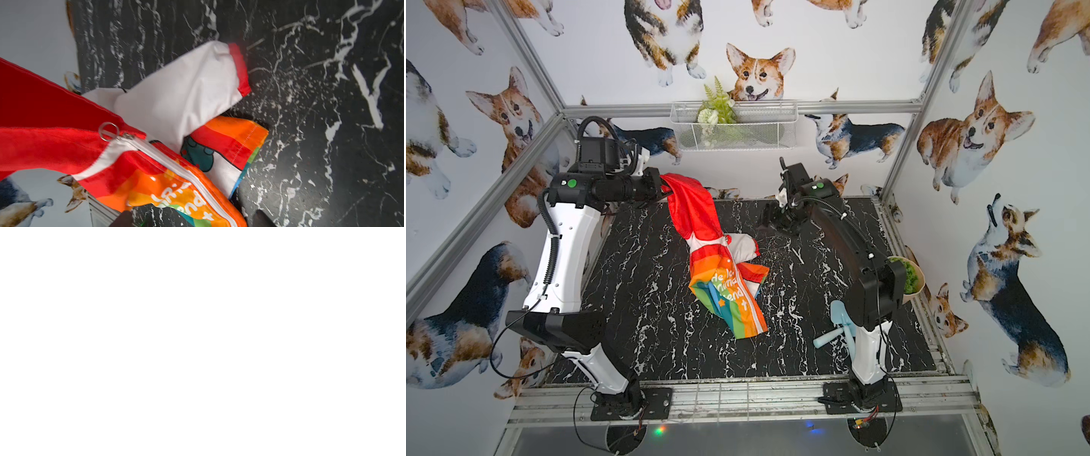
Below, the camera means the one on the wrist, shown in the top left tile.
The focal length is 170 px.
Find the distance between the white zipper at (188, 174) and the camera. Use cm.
Approx. 22.3 cm.
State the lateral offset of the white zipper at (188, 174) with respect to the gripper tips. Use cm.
0.8 cm to the left.
